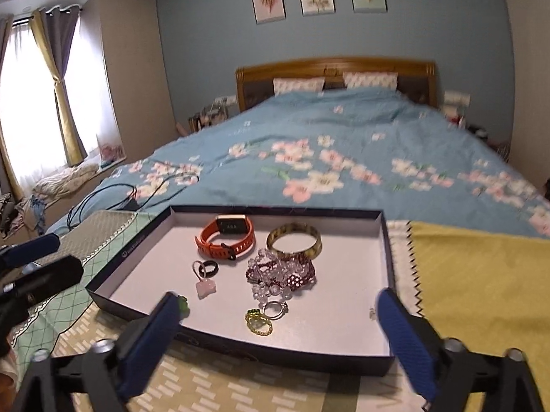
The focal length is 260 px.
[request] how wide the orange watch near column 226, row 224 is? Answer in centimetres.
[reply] ~6.9 cm.
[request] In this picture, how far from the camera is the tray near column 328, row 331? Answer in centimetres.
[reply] ~19.3 cm.
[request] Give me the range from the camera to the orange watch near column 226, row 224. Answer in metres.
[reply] ~0.323 m.
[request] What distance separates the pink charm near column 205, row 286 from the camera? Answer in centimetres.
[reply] ~24.5 cm.
